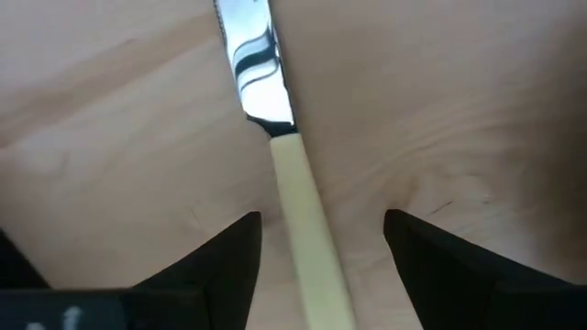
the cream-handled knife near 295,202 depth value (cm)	10.3
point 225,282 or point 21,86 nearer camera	point 225,282
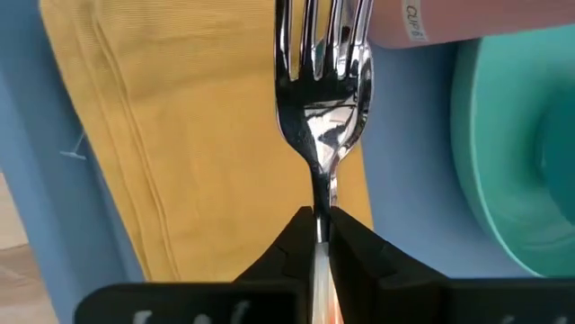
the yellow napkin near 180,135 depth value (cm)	13.6
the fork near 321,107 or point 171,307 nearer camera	point 171,307
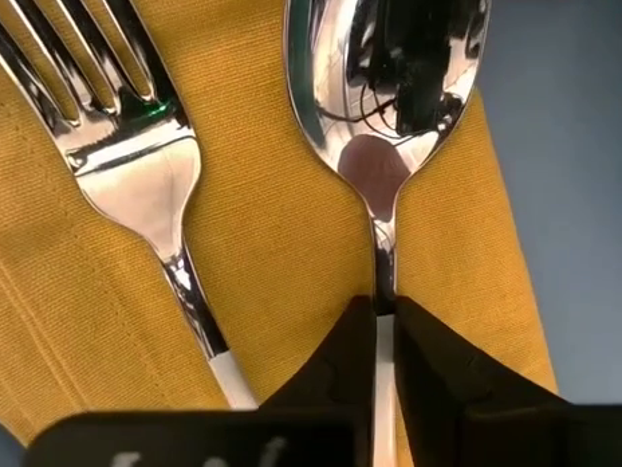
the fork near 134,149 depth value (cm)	8.7
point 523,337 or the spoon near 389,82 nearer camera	spoon near 389,82
